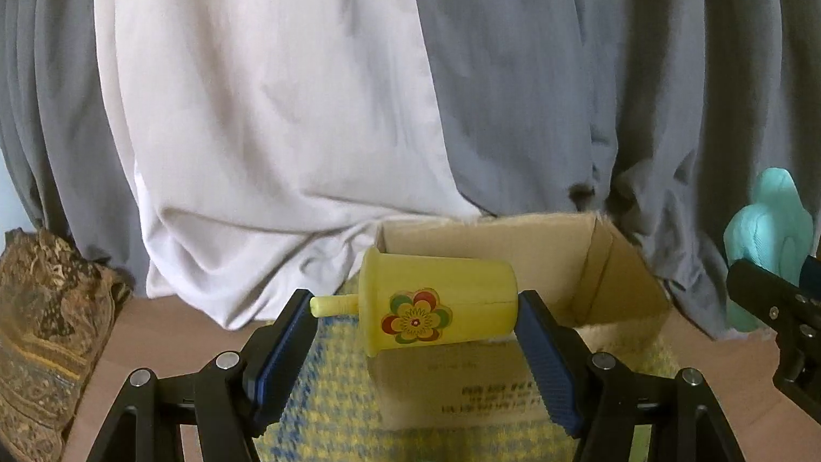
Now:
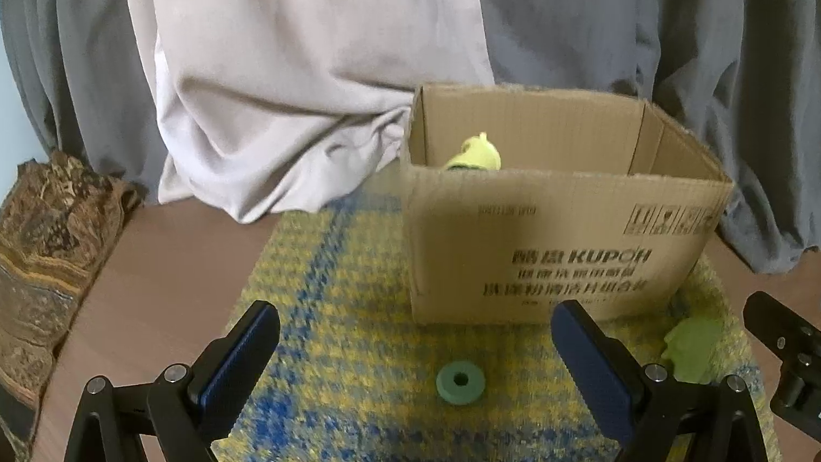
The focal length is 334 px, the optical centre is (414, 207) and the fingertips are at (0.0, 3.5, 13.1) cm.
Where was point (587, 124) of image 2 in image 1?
[539, 243]
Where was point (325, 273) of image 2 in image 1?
[308, 383]
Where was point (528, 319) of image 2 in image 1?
[484, 423]
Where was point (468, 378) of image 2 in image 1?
out of view
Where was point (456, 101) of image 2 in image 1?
[414, 236]
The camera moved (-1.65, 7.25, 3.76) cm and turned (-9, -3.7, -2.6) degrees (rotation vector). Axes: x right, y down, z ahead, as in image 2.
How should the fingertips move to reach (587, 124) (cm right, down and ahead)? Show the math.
Same point in image 1: (539, 243)
Lens distortion: too large to triangulate
Depth by eye ≈ 28.5 cm
Right of the camera ≈ 16.8 cm
Down from the camera ≈ -8.1 cm
From the fingertips = (right, down, depth) - fingertips = (16.8, -8.1, 28.5) - (0.0, 3.5, 13.1) = (16.8, -11.6, 15.4) cm
Between the fingers? no
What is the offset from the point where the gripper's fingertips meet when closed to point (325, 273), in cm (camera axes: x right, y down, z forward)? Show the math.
Same point in image 1: (308, 383)
Lens distortion: too large to triangulate
Depth by eye ≈ 31.9 cm
Right of the camera ≈ -8.8 cm
Down from the camera ≈ 6.5 cm
From the fingertips = (right, down, depth) - fingertips = (-8.8, 6.5, 31.9) - (0.0, 3.5, 13.1) = (-8.8, 3.0, 18.8) cm
Between the fingers? no
